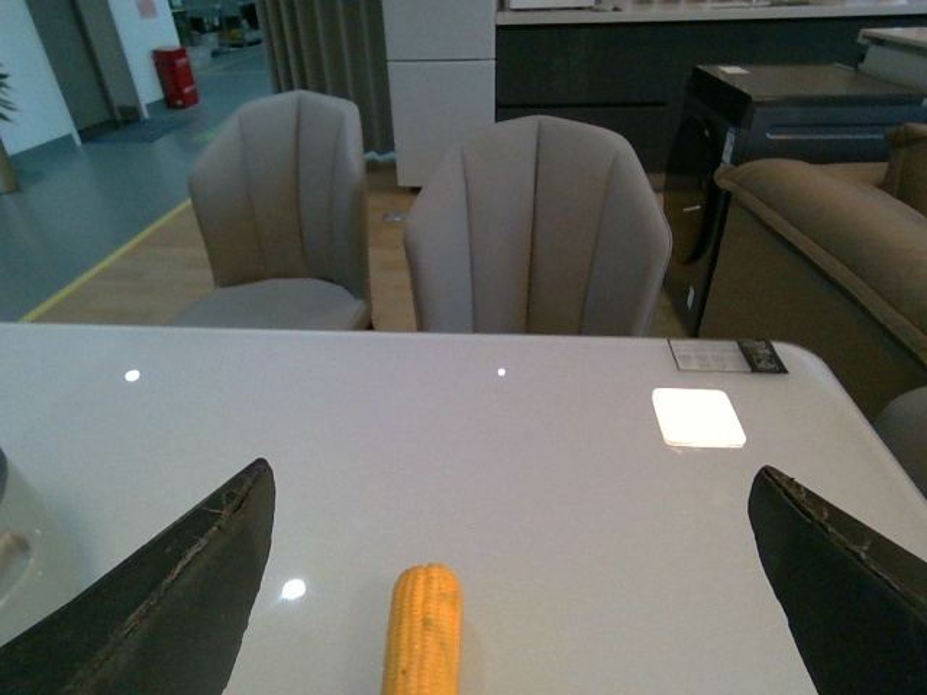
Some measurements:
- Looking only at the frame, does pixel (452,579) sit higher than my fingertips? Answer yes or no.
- no
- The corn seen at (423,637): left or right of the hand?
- left
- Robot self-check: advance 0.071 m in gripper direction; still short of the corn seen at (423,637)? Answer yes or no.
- yes
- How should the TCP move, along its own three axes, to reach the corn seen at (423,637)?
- left by 0.034 m; down by 0.274 m; forward by 0.153 m
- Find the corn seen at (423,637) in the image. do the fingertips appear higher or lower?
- higher
